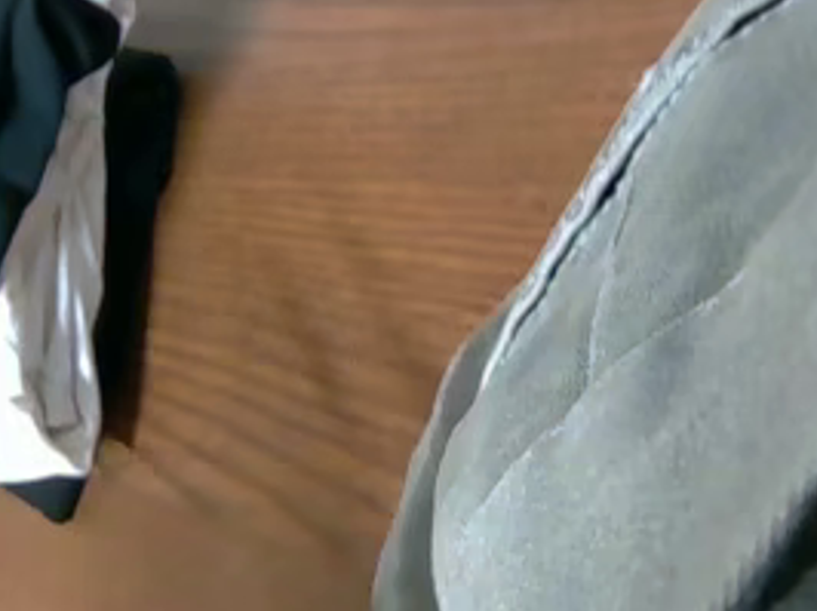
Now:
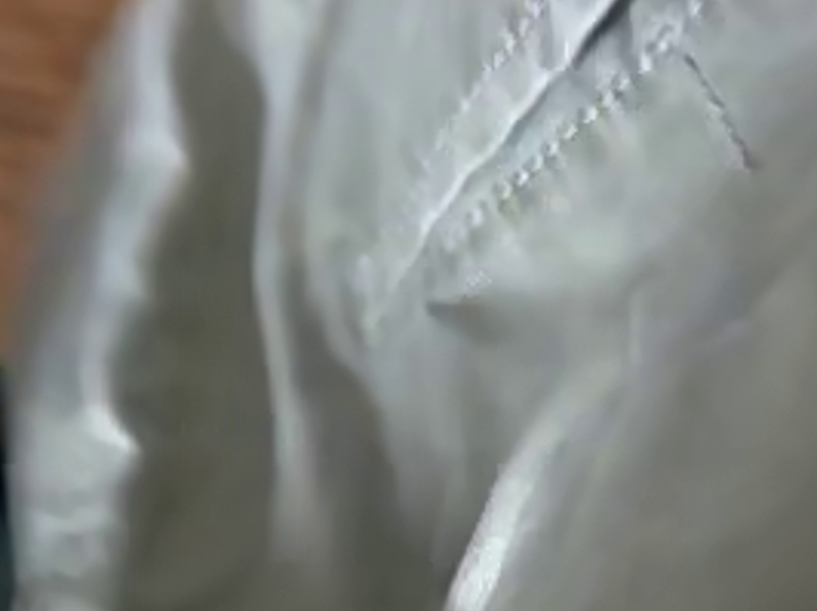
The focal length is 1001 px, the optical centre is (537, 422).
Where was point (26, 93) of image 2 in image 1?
[326, 406]
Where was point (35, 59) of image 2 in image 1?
[343, 380]
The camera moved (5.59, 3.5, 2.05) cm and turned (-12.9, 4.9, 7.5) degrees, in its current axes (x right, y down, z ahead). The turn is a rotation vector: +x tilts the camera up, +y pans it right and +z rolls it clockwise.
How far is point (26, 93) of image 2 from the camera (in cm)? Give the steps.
Same point in image 1: (326, 406)
Lens distortion: small
Without the rotation = (326, 406) rotated by (12.9, -4.9, -7.5) degrees = (212, 209)
Shift in x = 212 - 26 = 186 px
Pixels from centre = 212 - 537 = -325 px
Depth = (focal length × move right - pixels from centre × move ahead) / shift = (1001 × 5.59 - (-325) × 2.05) / 186 = (5595.59 - (-666.25)) / 186 = 6261.84 / 186 = 33.7 cm
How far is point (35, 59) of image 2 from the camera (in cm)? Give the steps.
Same point in image 1: (343, 380)
Lens distortion: small
Without the rotation = (343, 380) rotated by (12.9, -4.9, -7.5) degrees = (225, 179)
Shift in x = 225 - 35 = 190 px
Pixels from centre = 225 - 537 = -312 px
Depth = (focal length × move right - pixels from centre × move ahead) / shift = (1001 × 5.59 - (-312) × 2.05) / 190 = (5595.59 - (-639.6)) / 190 = 6235.19 / 190 = 32.8 cm
